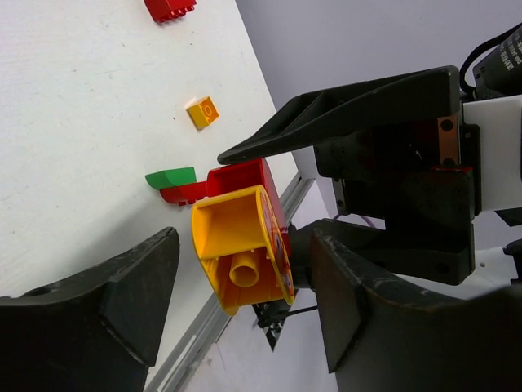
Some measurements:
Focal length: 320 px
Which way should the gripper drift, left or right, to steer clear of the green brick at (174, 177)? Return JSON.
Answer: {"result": "right"}
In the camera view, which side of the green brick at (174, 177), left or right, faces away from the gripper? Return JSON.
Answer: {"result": "left"}
